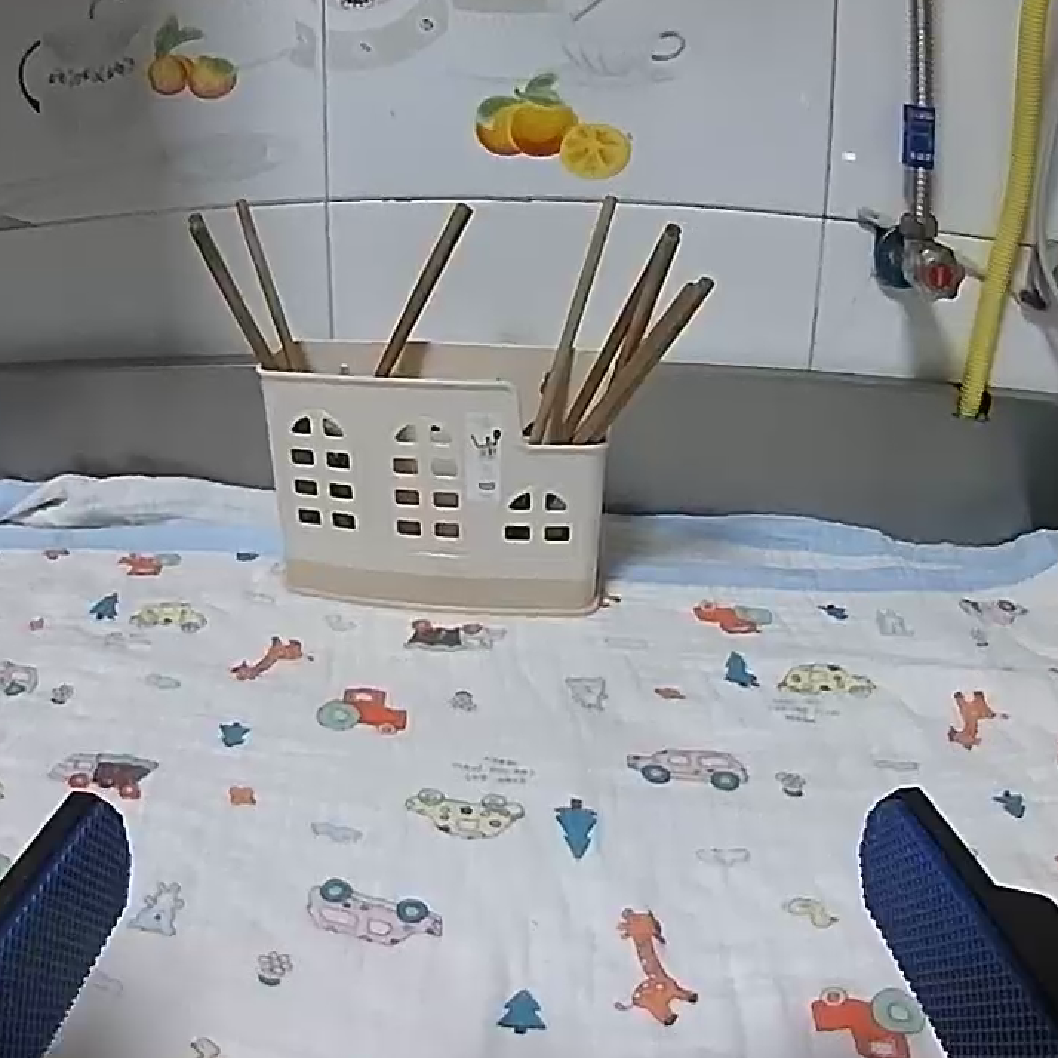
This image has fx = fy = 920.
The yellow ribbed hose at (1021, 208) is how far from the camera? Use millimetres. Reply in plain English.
The depth of the yellow ribbed hose at (1021, 208) is 503 mm.
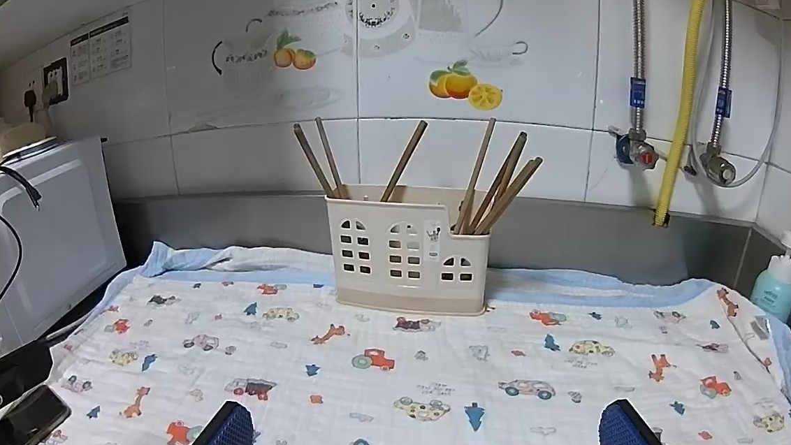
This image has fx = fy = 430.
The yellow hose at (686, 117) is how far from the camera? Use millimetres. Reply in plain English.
The depth of the yellow hose at (686, 117) is 487 mm.
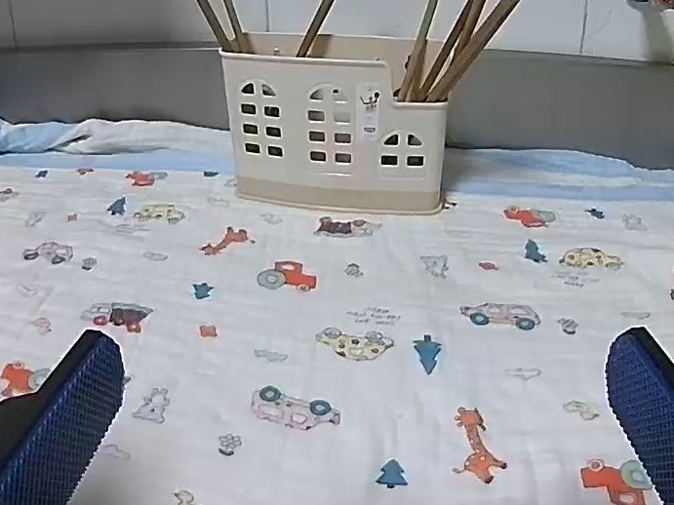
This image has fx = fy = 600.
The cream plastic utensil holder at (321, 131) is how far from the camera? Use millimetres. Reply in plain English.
The depth of the cream plastic utensil holder at (321, 131) is 508 mm.
